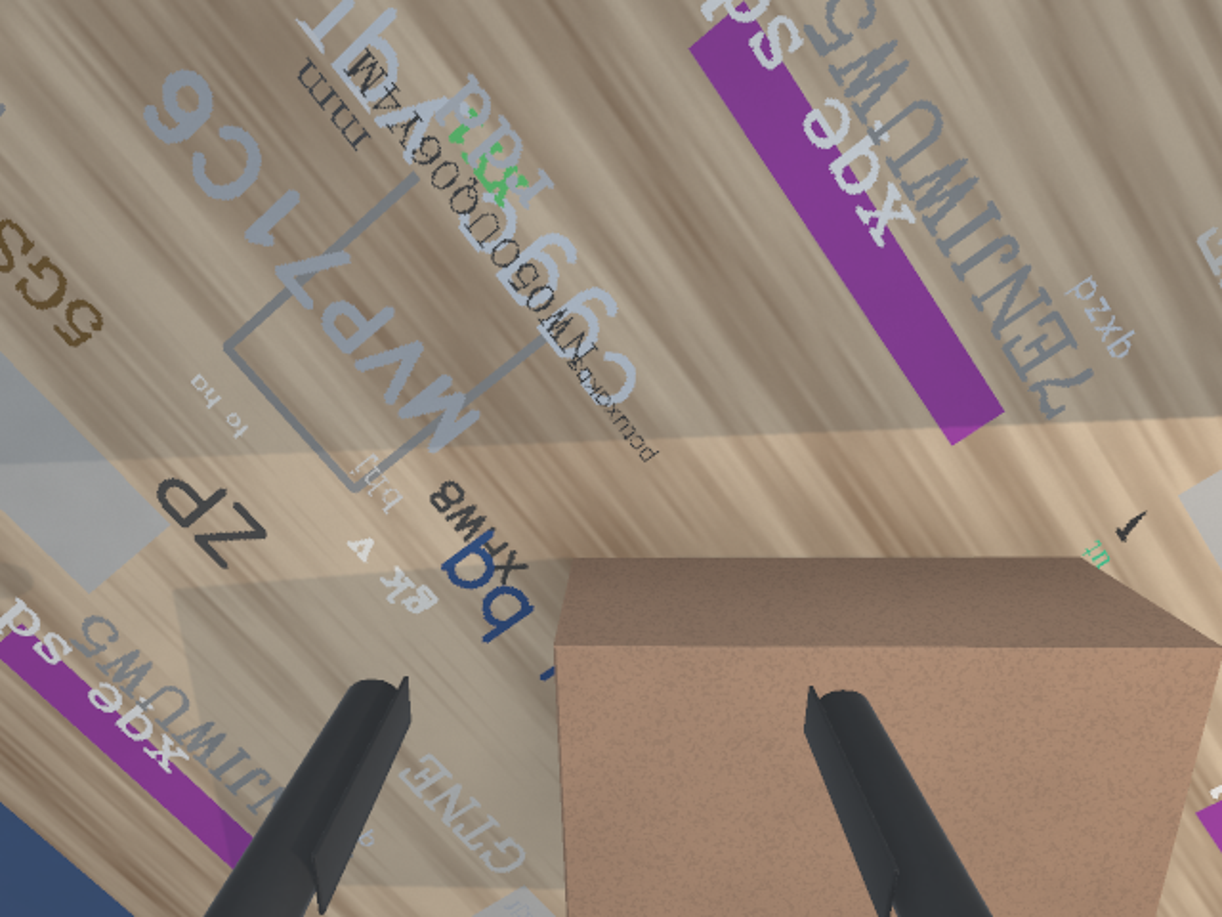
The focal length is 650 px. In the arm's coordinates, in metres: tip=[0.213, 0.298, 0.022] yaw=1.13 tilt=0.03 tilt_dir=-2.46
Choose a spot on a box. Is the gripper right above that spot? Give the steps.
Box: pixel (961, 681)
Going straight down, the gripper lands at: (620, 521)
Offset right in the picture ~ 0.081 m
Offset up in the picture ~ -0.017 m
Picture right, in the arm's axes = (cos(yaw), sin(yaw)) = (cos(1.13), sin(1.13)) = (0.427, 0.904)
Picture up, in the arm's axes = (-sin(yaw), cos(yaw)) = (-0.904, 0.427)
Move = offset right * picture right + offset up * picture up = 0.081 * (0.427, 0.904) + (-0.017) * (-0.904, 0.427) = (0.050, 0.066) m
New position = tip + move = (0.213, 0.298) + (0.050, 0.066) = (0.263, 0.364) m
Distance to move = sqrt(0.050**2 + 0.066**2) = 0.083 m
Lined up (within 0.02 m)? 0.083 >= 0.02, so no
